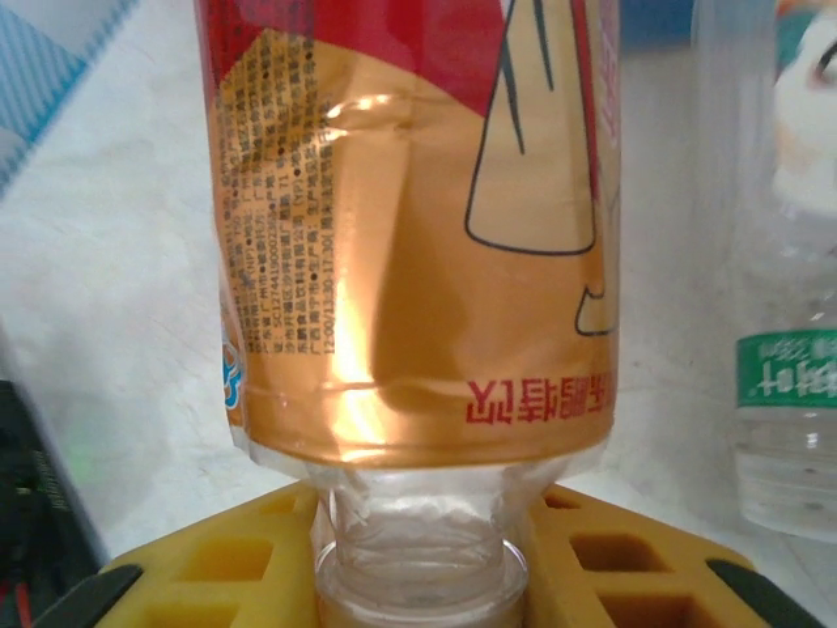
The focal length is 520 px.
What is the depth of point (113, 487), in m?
0.27
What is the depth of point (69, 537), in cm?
26.9
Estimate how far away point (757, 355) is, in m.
0.13
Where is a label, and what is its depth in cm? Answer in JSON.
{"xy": [789, 366], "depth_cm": 12.2}
